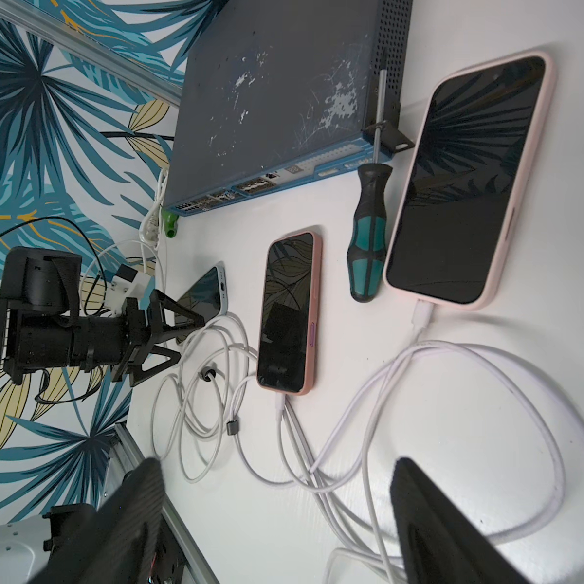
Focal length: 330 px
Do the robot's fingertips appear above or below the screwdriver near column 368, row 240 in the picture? below
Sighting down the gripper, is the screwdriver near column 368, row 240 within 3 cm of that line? no
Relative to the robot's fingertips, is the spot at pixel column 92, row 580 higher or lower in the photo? lower
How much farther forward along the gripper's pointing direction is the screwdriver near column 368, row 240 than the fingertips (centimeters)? 17.6 cm
